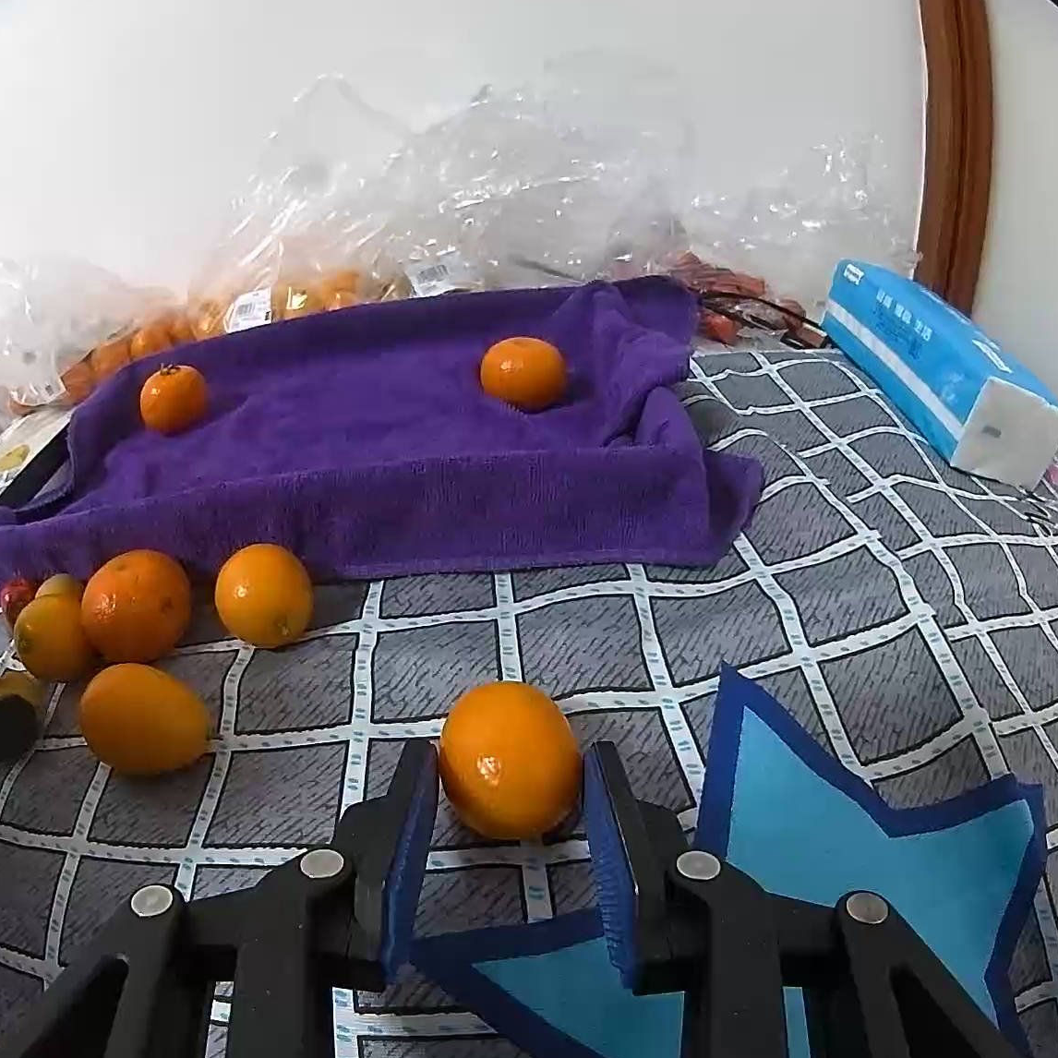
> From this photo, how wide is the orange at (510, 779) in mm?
28 mm
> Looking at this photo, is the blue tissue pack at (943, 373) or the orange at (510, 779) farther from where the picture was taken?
the blue tissue pack
